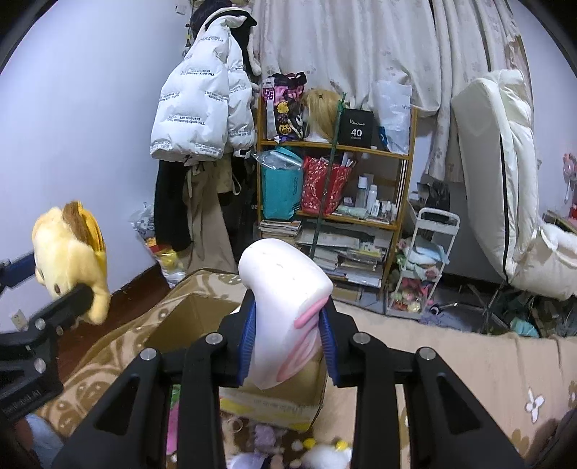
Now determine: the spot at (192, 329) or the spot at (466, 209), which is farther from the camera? The spot at (466, 209)
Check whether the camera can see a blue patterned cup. No
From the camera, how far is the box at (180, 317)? 32.2 cm
